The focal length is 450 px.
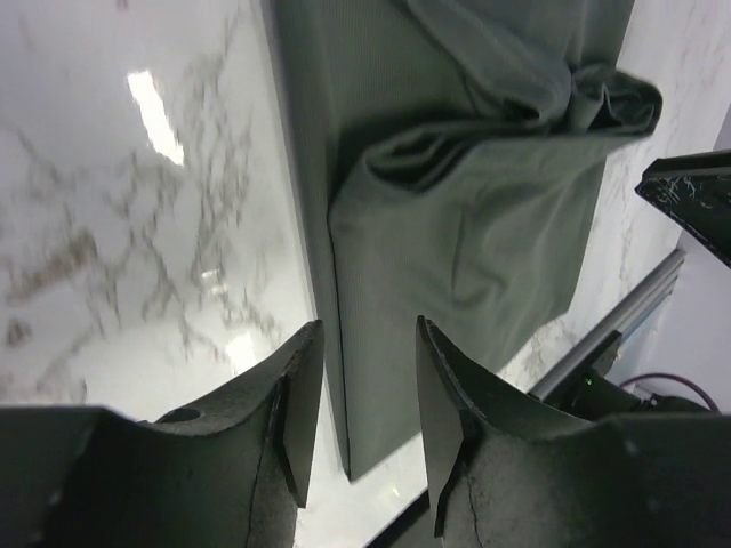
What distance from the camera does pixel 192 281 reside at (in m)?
0.151

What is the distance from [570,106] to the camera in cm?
20.5

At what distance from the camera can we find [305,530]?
0.268m

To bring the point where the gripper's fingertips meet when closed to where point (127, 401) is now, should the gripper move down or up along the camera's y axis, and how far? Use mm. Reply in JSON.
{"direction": "down", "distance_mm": 25}

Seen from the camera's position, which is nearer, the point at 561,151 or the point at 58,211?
the point at 58,211

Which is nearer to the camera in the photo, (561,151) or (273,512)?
(273,512)

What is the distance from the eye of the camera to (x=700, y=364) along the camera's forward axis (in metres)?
0.720

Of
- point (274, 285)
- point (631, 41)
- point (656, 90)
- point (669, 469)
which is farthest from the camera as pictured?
point (631, 41)

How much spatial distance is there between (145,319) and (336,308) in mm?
76

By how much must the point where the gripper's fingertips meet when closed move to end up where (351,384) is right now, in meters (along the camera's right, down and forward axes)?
(-0.009, 0.034, 0.069)

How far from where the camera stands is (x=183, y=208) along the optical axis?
0.139 meters

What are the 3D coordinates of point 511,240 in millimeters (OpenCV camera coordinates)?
(75, -19, 241)

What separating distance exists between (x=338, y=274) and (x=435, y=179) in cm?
5.4

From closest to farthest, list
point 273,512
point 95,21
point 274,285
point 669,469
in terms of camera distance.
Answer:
point 669,469 → point 273,512 → point 95,21 → point 274,285

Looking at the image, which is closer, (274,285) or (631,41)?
(274,285)

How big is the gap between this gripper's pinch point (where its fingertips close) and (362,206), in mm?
49

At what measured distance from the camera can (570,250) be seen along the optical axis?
12.45 inches

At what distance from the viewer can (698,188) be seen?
0.762ft

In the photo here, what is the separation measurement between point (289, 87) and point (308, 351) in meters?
0.085

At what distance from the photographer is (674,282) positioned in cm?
68.3

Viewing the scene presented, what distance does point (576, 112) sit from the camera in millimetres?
204

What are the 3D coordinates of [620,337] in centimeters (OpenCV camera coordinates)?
(31.6, 7.8, 56.4)

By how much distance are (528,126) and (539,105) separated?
0.053 ft

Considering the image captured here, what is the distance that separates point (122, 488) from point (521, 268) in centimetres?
25.2

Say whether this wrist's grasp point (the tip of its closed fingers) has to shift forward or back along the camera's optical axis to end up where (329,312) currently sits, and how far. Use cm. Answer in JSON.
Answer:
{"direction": "forward", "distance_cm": 4.4}

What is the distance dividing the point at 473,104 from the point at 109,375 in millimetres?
171

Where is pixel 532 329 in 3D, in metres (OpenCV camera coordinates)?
(0.121, 0.040, 0.336)
